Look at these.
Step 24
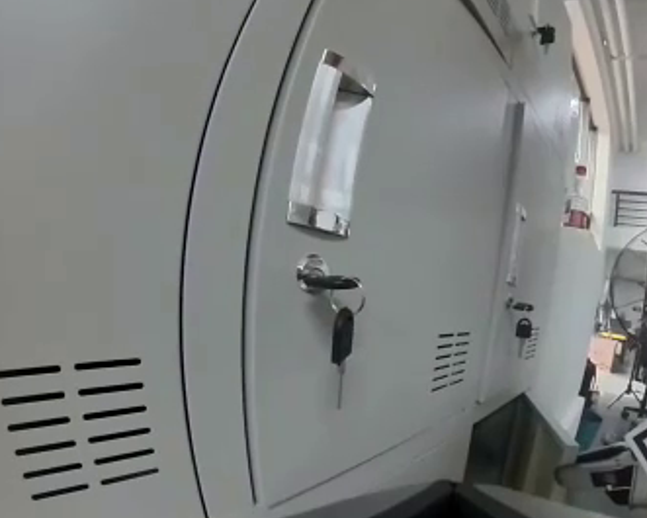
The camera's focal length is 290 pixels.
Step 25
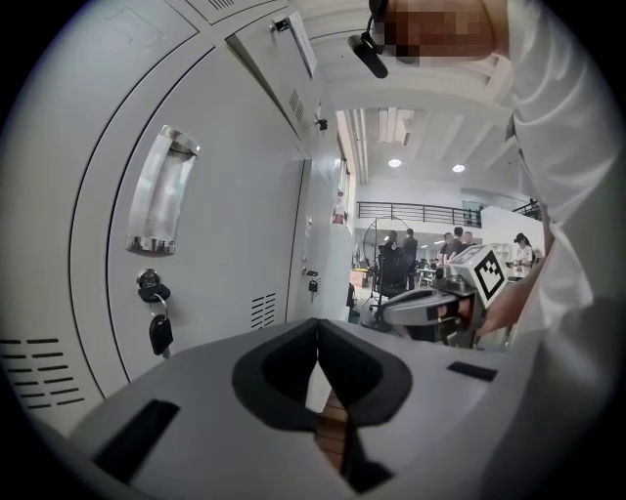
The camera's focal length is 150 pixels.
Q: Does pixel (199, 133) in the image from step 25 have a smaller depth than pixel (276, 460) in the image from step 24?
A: yes
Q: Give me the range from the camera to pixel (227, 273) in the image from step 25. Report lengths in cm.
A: 16.7 cm
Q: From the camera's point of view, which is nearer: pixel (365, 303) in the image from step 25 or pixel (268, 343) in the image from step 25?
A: pixel (268, 343) in the image from step 25
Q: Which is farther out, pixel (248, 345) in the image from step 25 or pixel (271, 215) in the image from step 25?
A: pixel (271, 215) in the image from step 25
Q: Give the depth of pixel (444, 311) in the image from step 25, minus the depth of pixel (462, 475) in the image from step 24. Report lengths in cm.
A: -15.5 cm
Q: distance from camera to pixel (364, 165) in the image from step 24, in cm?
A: 20.1 cm
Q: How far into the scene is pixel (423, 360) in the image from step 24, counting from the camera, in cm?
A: 24.4 cm
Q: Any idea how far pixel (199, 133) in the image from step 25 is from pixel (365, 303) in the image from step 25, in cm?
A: 297.7 cm
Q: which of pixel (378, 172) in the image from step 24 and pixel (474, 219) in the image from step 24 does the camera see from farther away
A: pixel (474, 219) in the image from step 24
